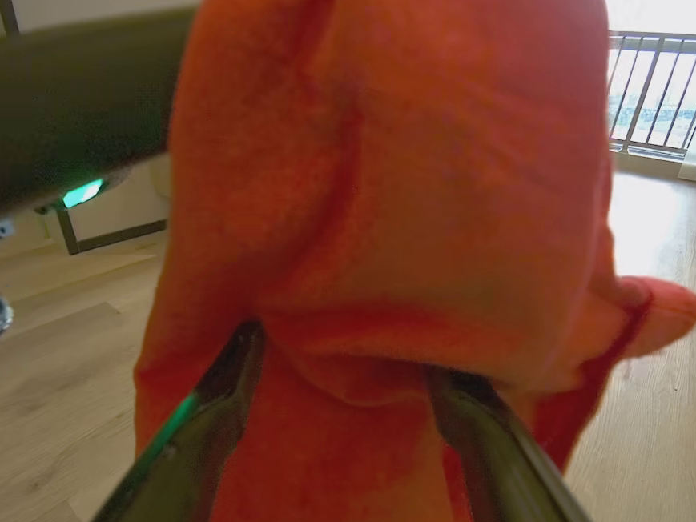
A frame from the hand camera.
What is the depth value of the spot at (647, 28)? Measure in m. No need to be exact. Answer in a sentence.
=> I'd say 2.5 m.
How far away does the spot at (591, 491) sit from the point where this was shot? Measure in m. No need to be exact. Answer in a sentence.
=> It's 0.6 m away.
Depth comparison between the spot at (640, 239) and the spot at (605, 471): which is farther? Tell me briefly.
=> the spot at (640, 239)
